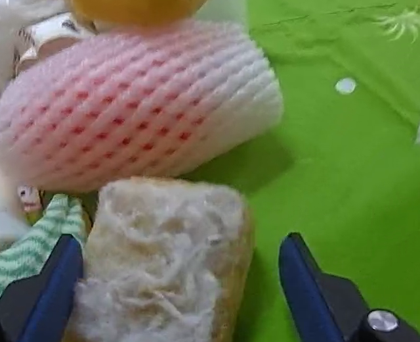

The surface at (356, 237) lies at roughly 14.5 cm from the camera.
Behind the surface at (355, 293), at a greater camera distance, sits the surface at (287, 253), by 2.2 cm.
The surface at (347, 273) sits 13.5 cm from the camera.
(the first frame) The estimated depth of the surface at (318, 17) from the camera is 29.0 cm.
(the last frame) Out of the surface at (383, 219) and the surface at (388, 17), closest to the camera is the surface at (383, 219).
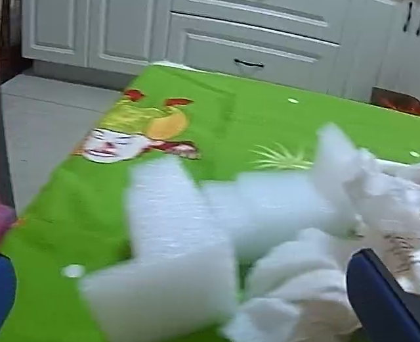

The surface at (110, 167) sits 29.1 cm from the camera.
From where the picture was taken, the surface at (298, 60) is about 163.9 cm away.
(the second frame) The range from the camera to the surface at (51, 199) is 25.0 cm.
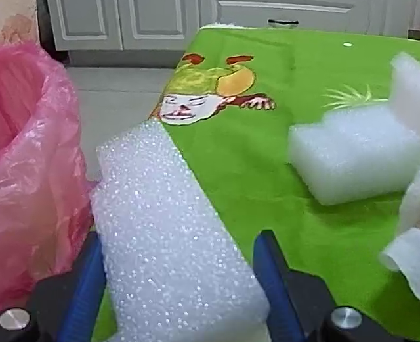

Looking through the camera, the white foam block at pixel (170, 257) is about 10.9 cm away.
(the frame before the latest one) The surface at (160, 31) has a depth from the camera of 167.0 cm.
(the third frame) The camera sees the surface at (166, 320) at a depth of 9.5 cm.
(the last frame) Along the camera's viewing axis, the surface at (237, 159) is 26.2 cm out.
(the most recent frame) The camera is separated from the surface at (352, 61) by 38.8 cm.
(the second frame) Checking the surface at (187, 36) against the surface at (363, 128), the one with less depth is the surface at (363, 128).
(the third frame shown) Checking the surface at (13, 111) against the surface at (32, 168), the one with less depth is the surface at (32, 168).
